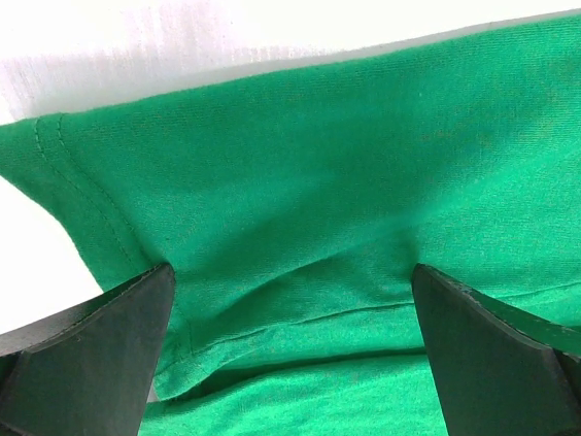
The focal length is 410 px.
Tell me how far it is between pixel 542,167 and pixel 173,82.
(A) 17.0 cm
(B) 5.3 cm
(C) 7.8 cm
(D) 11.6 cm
D
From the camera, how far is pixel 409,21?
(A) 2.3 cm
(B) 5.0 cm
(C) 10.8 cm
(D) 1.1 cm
C
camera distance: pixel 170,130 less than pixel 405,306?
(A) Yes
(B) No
A
